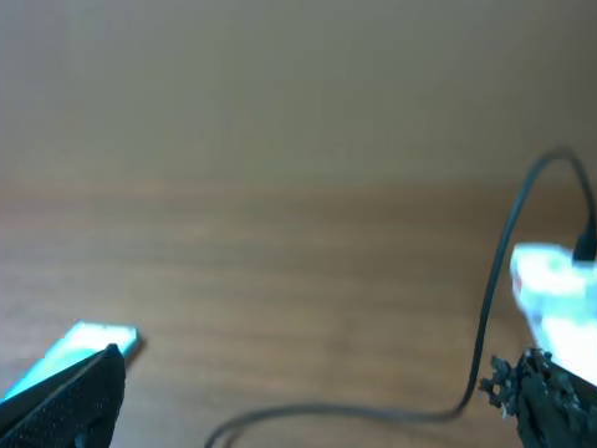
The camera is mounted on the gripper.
In this image, the depth of the spot at pixel (443, 153) is roughly 575 mm.
The 3D distance between the spot at pixel (224, 315) and the spot at pixel (52, 126) comes to 523 mm.
Between the spot at pixel (52, 126) and the spot at pixel (348, 198), the greater distance from the camera belongs to the spot at pixel (52, 126).
The spot at pixel (391, 402) lies at roughly 279 mm from the camera.
The spot at pixel (342, 23) and the spot at pixel (386, 178) differ in depth, and the closer of them is the spot at pixel (342, 23).
The range from the camera to the spot at pixel (224, 315) is 377 mm.
